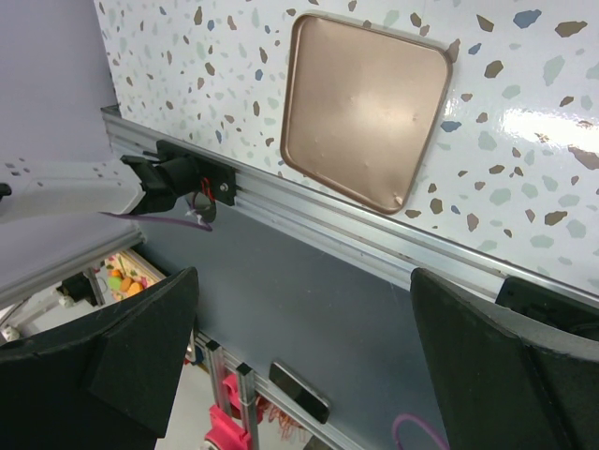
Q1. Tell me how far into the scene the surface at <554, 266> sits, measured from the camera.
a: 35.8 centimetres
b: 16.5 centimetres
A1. a: 35.8 centimetres

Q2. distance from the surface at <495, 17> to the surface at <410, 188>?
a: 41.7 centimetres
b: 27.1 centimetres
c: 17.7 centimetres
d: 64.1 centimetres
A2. c: 17.7 centimetres

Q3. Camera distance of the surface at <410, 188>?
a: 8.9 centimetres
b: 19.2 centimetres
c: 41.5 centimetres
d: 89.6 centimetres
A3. c: 41.5 centimetres

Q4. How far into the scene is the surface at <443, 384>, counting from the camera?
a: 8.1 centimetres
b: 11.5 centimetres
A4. b: 11.5 centimetres

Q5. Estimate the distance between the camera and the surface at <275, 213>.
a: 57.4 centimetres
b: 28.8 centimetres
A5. a: 57.4 centimetres

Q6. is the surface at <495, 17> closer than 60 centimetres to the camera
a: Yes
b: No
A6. a: Yes

